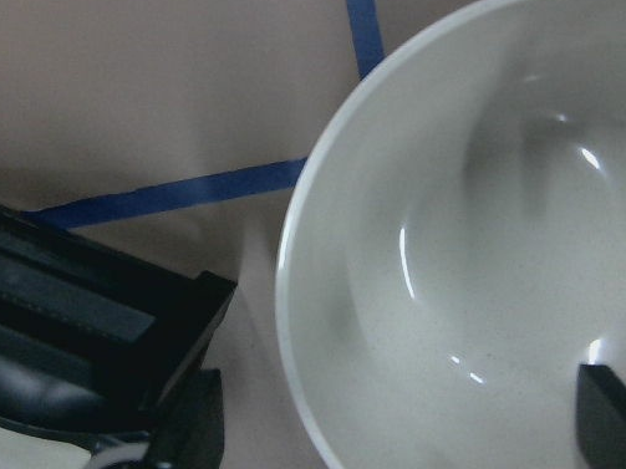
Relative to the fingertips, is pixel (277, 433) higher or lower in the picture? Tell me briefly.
Pixel (277, 433) is lower in the picture.
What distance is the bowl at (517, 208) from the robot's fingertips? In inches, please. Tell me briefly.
3.1 inches.
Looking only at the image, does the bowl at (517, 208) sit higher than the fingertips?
Yes.
